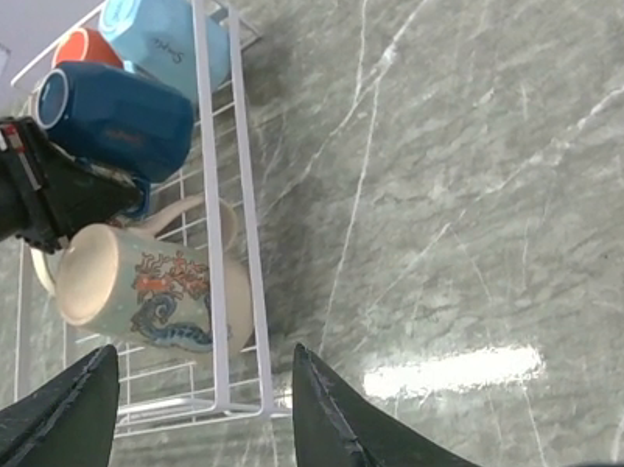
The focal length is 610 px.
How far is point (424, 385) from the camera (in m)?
0.45
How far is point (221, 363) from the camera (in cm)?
43.8
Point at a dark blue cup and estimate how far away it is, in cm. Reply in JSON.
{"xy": [112, 117], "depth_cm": 46.8}
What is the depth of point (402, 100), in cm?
50.7
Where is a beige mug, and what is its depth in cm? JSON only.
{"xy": [129, 285], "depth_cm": 41.4}
